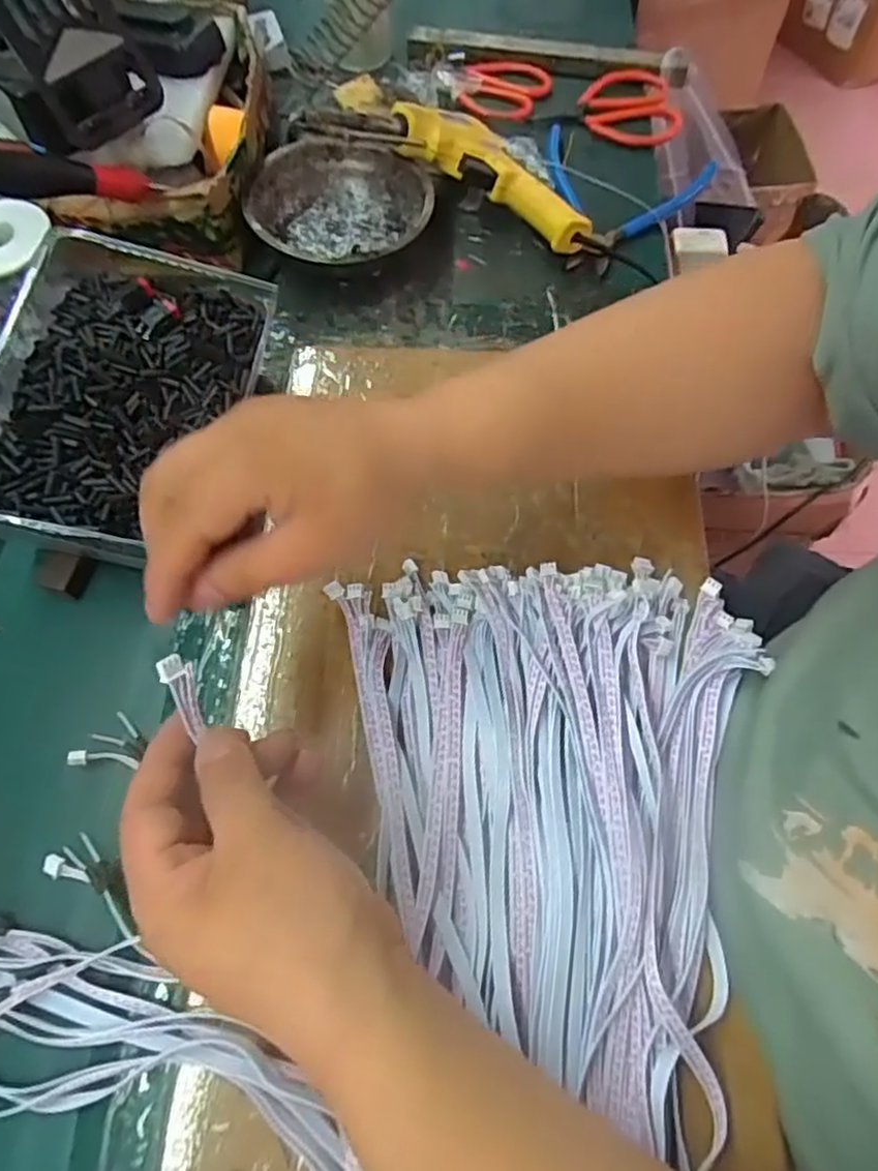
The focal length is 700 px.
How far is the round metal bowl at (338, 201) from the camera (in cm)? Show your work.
Edges: (242, 204), (434, 204)
Actual span parallel to the image plane: about 13.9 cm
Apparent span = 434 - 242 = 192 px
Distance = focal length * actual span / apparent span = 700 * 13.9 / 192 = 50.7 cm
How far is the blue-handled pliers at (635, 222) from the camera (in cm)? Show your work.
Edges: (546, 136), (714, 179)
Actual span parallel to the image plane: about 12.8 cm
Apparent span = sqrt((714 - 546)^2 + (179 - 136)^2) = 173 px
Distance = focal length * actual span / apparent span = 700 * 12.8 / 173 = 51.8 cm
